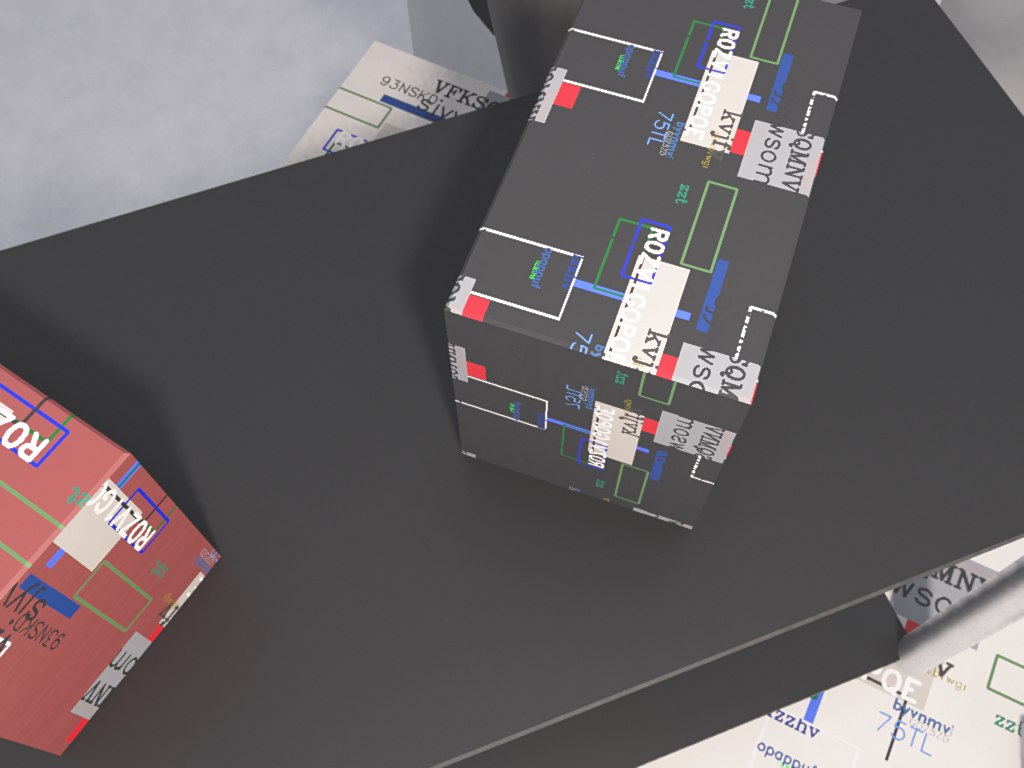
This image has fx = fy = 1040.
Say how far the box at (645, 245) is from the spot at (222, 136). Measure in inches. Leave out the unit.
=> 68.8
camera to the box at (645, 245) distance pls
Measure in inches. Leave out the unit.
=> 8.9
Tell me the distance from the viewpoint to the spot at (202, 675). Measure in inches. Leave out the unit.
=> 10.4
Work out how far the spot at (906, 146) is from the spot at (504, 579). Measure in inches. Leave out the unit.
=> 7.7
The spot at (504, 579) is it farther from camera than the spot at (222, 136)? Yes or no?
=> no
